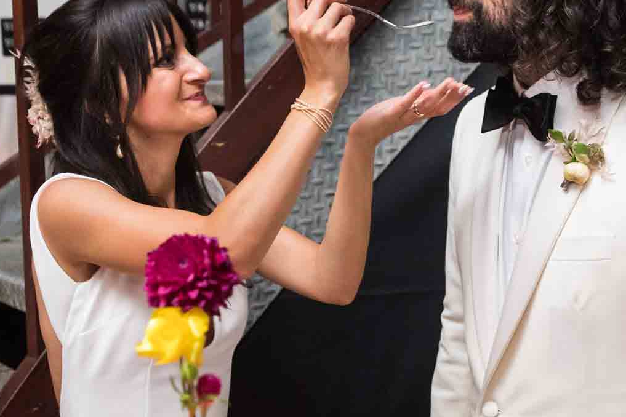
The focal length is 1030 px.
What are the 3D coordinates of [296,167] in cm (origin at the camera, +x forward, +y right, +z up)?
(129, -2, 5)

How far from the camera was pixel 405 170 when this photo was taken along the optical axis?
2.24 metres

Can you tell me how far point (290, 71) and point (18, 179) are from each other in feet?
4.87

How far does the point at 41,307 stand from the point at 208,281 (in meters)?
0.98

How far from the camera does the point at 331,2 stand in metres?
1.39

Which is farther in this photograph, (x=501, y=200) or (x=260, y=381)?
(x=260, y=381)

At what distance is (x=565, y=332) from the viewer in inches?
56.2

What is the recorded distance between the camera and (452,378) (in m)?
1.70

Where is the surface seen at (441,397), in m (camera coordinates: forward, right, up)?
(1.71, 0.21, -0.32)

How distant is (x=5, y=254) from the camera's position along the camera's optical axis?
2737mm

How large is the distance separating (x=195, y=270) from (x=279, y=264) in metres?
0.90

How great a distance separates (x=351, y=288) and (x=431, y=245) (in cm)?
62

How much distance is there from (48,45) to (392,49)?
78 cm

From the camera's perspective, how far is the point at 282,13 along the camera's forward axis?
3.08 metres

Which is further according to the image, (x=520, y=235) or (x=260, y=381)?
(x=260, y=381)

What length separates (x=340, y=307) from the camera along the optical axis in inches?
90.2

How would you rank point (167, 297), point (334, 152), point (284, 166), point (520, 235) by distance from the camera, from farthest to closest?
point (334, 152)
point (520, 235)
point (284, 166)
point (167, 297)

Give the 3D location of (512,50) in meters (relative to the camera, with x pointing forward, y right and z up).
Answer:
(1.58, 0.31, 0.24)

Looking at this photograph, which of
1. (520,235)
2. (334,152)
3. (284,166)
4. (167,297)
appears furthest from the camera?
(334,152)

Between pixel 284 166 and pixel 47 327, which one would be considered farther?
pixel 47 327

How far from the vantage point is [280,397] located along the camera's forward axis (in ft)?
7.61

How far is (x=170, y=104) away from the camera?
1.48m

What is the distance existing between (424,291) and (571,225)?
85 cm
